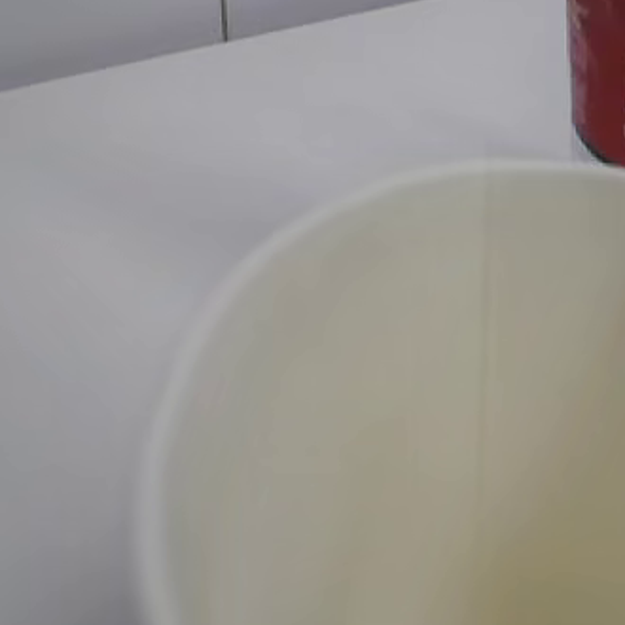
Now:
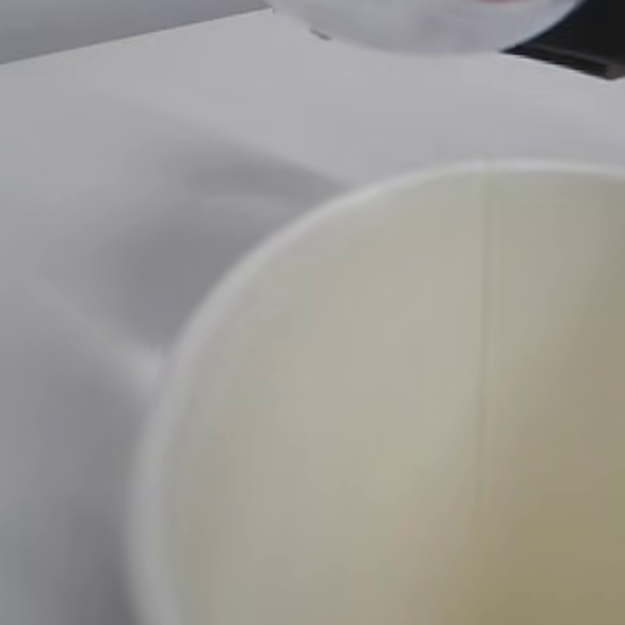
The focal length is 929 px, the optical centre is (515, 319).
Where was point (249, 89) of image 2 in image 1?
[474, 62]
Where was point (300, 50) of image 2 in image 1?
[514, 25]
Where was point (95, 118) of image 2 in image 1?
[344, 86]
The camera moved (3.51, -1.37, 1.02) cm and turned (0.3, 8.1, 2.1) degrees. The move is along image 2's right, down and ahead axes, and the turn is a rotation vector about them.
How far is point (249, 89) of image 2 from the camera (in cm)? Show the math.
In image 1: (474, 62)
Lens distortion: small
Corrected for the turn = (474, 62) rotated by (-0.3, -8.1, -2.1) degrees = (331, 67)
Disparity in x = 331 − 249 = 82 px
Pixels from centre = 331 − 515 = -184 px
Depth = (focal length × move right − pixels from centre × move ahead) ÷ disparity = (929 × 3.51 − (-184) × 1.02) ÷ 82 = (3260.79 − (-187.68)) ÷ 82 = 3448.47 ÷ 82 = 42.1 cm
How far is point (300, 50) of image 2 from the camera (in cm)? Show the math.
In image 1: (514, 25)
Lens distortion: small
Corrected for the turn = (514, 25) rotated by (-0.3, -8.1, -2.1) degrees = (371, 30)
Disparity in x = 371 − 300 = 71 px
Pixels from centre = 371 − 515 = -144 px
Depth = (focal length × move right − pixels from centre × move ahead) ÷ disparity = (929 × 3.51 − (-144) × 1.02) ÷ 71 = (3260.79 − (-146.88)) ÷ 71 = 3407.67 ÷ 71 = 48.0 cm
